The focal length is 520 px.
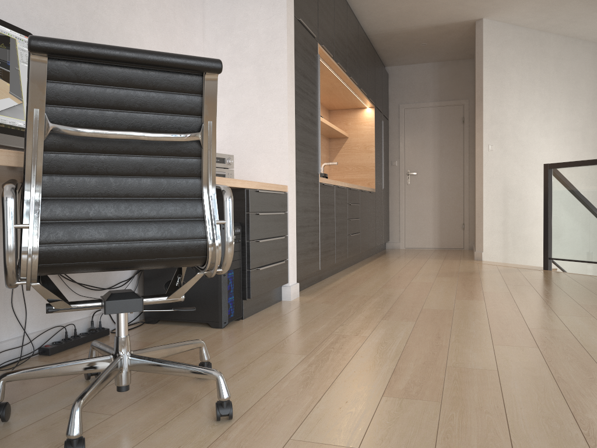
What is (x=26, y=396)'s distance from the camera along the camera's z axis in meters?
1.65

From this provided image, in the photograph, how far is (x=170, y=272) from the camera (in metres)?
2.66

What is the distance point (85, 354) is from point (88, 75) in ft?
4.28

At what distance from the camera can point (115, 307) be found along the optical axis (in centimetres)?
147

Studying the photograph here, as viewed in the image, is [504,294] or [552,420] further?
[504,294]

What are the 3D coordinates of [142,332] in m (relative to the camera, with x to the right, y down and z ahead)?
(-0.76, 0.53, 2.52)

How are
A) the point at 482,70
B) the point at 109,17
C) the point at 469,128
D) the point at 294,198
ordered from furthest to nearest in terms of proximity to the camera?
the point at 469,128 → the point at 482,70 → the point at 294,198 → the point at 109,17

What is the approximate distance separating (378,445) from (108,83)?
1130mm

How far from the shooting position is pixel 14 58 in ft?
6.23

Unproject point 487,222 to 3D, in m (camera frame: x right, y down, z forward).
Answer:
(2.13, -0.02, 5.83)

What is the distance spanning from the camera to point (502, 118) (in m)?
5.91

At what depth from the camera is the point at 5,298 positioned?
2005 mm

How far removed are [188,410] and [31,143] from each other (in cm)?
86

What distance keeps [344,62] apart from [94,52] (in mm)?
3951

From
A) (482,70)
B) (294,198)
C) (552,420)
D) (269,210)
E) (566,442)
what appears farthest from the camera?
(482,70)

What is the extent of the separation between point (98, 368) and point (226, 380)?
46 cm

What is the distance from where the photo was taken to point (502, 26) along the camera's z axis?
19.3ft

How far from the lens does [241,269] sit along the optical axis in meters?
2.74

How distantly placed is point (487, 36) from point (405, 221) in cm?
283

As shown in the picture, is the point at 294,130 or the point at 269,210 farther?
the point at 294,130

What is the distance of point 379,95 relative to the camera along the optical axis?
6888 millimetres

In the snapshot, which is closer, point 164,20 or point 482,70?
point 164,20

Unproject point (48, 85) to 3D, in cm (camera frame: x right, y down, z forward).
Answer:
(-60, -33, 124)
